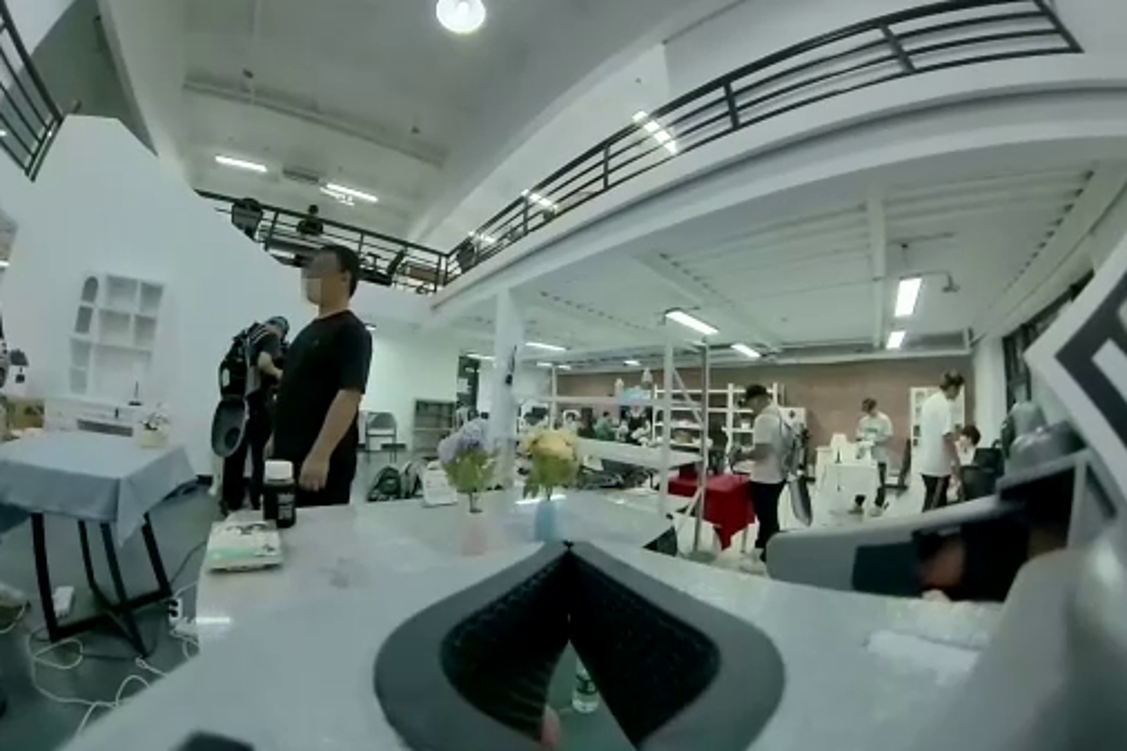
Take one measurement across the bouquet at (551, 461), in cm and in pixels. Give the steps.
Actual size: about 16.0 cm
Edges: (551, 431), (551, 495)
Size in pixels = 495 - 431 = 64 px
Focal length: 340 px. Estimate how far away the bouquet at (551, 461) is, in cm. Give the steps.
Distance = focal length * actual size / size in pixels = 340 * 16.0 / 64 = 85.0 cm
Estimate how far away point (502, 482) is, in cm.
341.1
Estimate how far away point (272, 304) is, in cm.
285.9
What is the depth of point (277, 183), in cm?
415.4
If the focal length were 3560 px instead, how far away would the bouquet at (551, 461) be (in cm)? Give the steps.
Distance = focal length * actual size / size in pixels = 3560 * 16.0 / 64 = 890.0 cm
